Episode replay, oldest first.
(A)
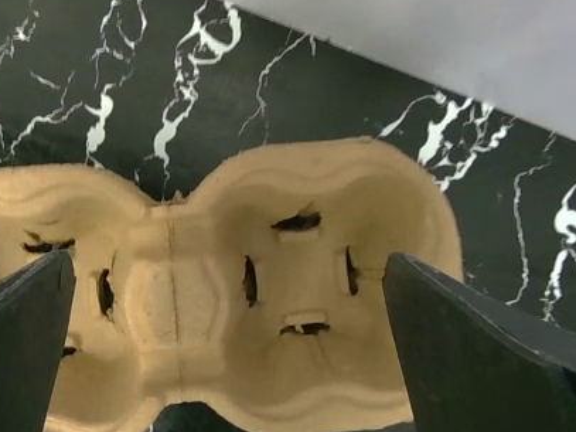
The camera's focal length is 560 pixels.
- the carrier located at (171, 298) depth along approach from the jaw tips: 1.7 cm
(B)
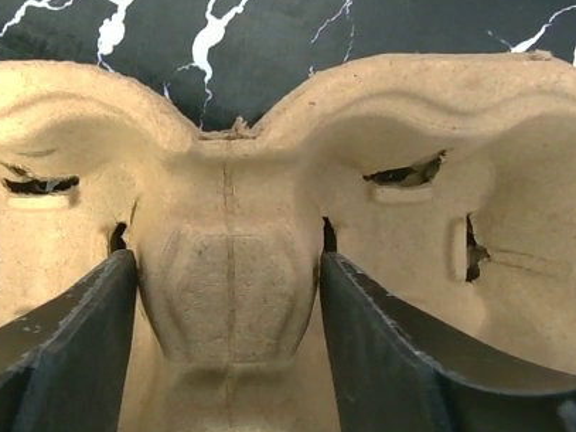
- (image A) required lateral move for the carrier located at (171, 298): left
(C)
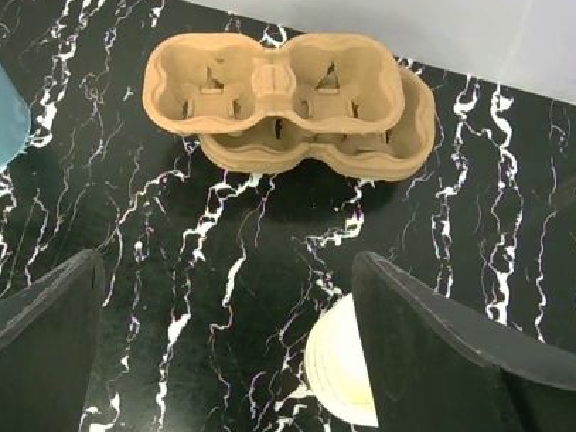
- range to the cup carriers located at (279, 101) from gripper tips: 31.9 cm
